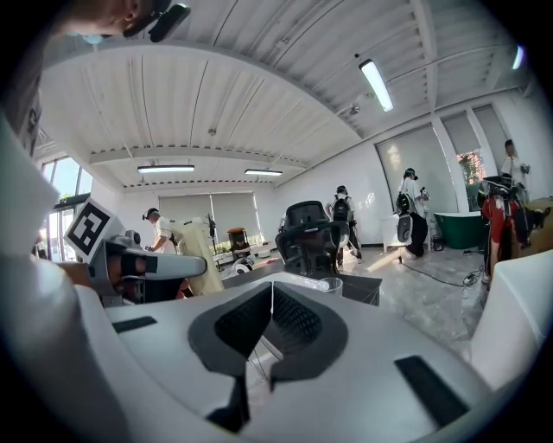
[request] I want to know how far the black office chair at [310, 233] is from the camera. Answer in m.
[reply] 0.91 m
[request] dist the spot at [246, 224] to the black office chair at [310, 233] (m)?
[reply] 3.87 m
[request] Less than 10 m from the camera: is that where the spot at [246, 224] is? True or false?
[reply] true
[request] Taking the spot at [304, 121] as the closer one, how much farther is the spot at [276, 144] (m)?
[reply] 0.71 m
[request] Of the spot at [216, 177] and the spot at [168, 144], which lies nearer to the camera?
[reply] the spot at [168, 144]
